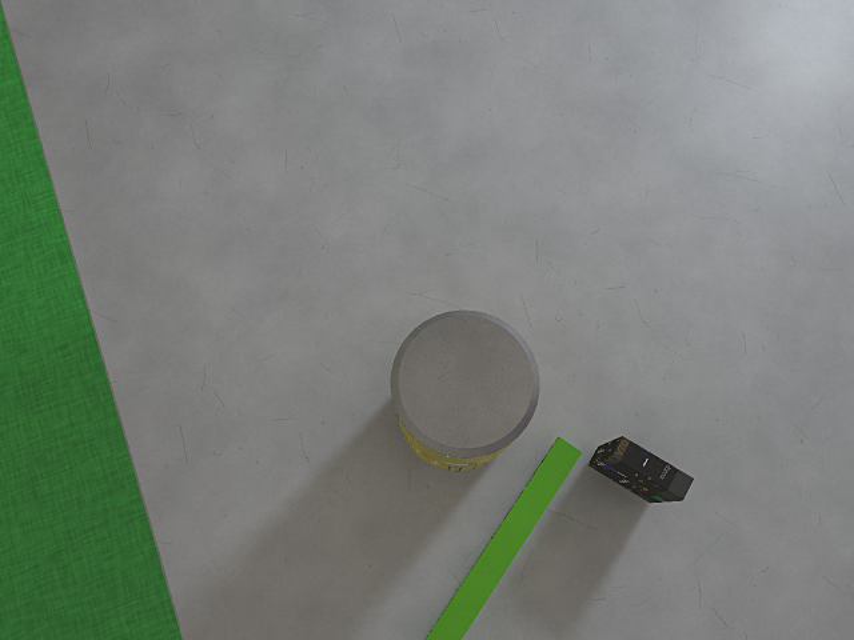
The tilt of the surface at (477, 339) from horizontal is 0°.
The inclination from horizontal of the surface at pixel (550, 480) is 0°.
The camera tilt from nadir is 15°.
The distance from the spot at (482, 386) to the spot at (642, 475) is 10.9cm.
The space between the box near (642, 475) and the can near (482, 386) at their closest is 5.1cm.
